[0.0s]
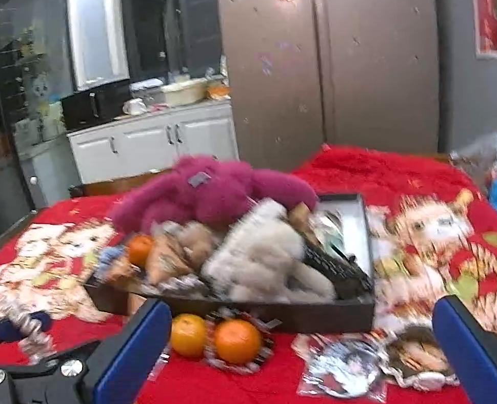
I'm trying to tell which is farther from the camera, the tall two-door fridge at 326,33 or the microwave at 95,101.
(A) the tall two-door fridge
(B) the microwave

B

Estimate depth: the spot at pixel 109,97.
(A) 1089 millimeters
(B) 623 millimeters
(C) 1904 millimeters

C

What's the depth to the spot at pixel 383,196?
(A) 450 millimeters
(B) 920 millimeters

A

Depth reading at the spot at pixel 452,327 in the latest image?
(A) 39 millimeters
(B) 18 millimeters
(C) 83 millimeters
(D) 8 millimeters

C

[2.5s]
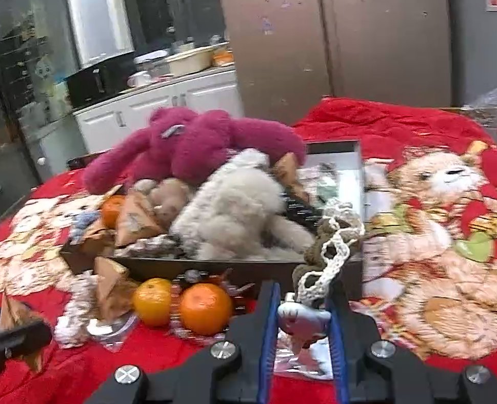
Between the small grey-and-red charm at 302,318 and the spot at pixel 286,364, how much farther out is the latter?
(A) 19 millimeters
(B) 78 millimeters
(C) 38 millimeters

B

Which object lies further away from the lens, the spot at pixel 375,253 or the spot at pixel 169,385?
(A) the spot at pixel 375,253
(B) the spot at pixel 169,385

A

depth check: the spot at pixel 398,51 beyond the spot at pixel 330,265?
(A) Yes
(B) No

A

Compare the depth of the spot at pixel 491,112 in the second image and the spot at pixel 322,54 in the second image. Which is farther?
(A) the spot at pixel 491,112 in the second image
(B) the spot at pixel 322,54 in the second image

B

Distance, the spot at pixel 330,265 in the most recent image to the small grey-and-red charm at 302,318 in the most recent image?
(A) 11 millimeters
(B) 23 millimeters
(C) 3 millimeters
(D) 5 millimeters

B

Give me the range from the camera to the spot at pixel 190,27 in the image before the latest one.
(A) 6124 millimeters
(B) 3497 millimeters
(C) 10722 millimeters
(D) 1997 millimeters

D

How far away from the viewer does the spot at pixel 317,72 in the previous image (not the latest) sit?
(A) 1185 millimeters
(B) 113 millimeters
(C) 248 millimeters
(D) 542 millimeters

A

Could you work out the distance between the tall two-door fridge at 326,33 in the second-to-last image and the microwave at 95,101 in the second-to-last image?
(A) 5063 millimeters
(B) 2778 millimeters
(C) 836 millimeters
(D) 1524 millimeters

D

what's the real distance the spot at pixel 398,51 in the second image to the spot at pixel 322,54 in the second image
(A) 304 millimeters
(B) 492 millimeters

A

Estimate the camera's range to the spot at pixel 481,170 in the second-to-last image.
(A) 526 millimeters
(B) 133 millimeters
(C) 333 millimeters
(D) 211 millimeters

A

